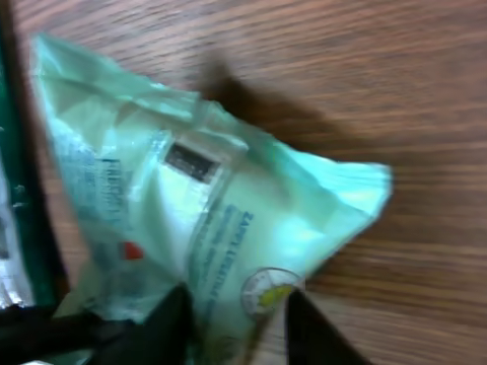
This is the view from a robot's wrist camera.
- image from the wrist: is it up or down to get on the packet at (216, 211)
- In the camera picture, the vertical way to aim at the packet at (216, 211) is up.
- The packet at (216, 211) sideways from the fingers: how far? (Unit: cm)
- The lateral shift required before the jaws line up with the packet at (216, 211) is 0.4 centimeters to the left.
